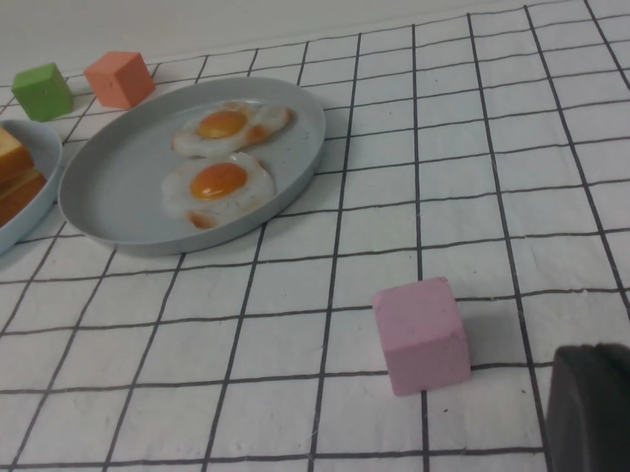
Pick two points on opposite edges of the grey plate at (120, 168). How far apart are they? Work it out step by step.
Physical size ~ 18.4 cm
Opposite edges: (67, 219), (324, 116)
Apparent size = sqrt((324 - 67)**2 + (219 - 116)**2) = 277 px
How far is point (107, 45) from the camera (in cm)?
58.3
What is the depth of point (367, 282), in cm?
32.1
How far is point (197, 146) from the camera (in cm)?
43.0
